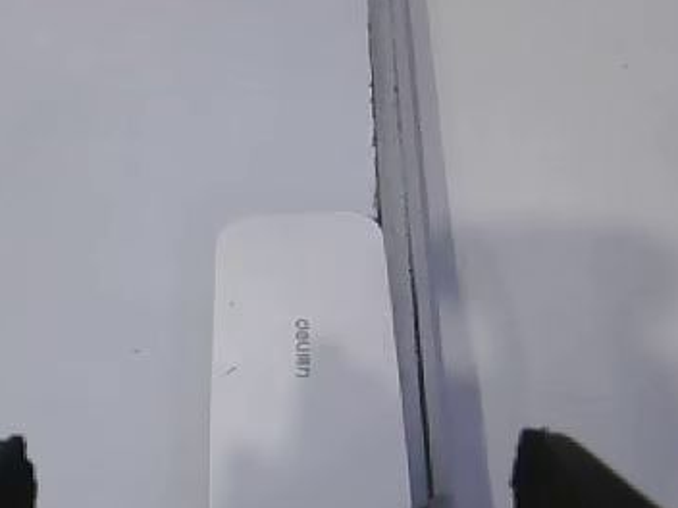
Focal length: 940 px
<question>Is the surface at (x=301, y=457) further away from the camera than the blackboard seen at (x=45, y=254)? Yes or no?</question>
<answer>no</answer>
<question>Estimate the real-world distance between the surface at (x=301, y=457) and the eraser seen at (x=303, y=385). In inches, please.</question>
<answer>about 1.0 inches</answer>
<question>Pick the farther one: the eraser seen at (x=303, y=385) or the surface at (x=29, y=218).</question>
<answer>the surface at (x=29, y=218)</answer>
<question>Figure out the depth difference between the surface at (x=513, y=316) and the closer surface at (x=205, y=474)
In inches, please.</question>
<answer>about 1.9 inches</answer>
